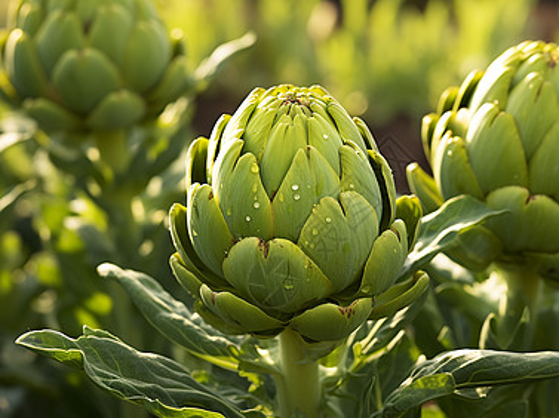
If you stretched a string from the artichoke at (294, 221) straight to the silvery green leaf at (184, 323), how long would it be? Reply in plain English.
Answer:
Looks like 0.109 m.
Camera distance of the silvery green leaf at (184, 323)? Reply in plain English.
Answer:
The camera is 0.638 m from the silvery green leaf at (184, 323).
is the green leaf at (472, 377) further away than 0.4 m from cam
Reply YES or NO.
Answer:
YES
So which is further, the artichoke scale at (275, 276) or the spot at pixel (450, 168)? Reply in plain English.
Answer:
That's the spot at pixel (450, 168).
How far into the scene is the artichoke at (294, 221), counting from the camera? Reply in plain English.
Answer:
Roughly 0.551 m.
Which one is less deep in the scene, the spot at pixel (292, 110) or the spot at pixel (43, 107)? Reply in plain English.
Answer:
Looks like the spot at pixel (292, 110).
